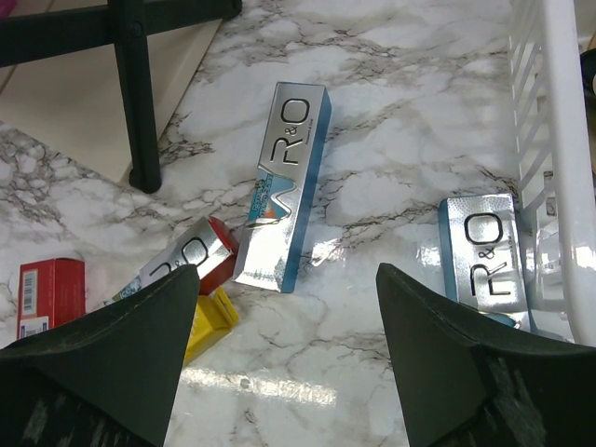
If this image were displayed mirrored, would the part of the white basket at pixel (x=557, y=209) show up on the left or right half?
left
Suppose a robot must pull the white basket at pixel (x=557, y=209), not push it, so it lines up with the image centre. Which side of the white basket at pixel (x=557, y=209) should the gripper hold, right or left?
left
